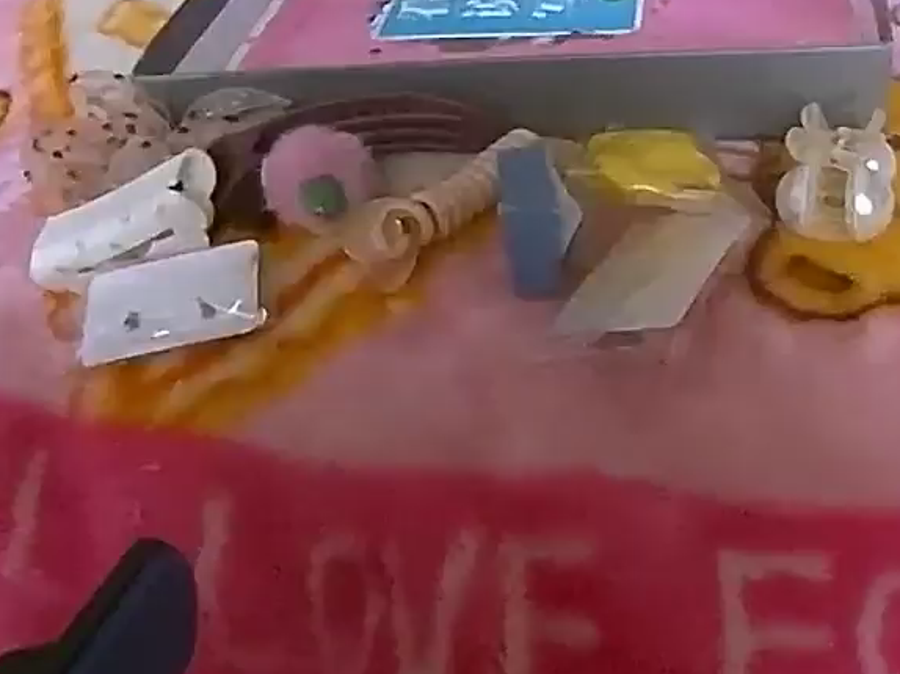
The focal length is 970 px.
State whether the pink pompom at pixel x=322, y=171 lies to the right or left of the grey shallow box at pixel x=722, y=93 as seen in the image. left
If the gripper fingers can only open to 2 centimeters, is the pink pompom narrow enough to fit between them? True or false? false
